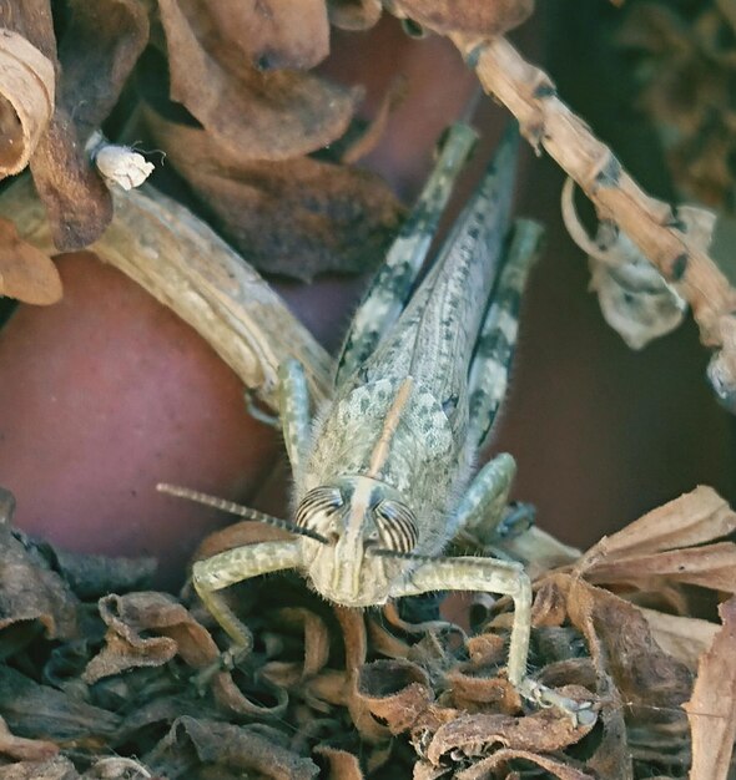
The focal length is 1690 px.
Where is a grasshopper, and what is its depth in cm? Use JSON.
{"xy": [409, 423], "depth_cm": 13.1}
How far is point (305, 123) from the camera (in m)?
0.125
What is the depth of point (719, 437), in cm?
14.2
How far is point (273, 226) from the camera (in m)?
0.134
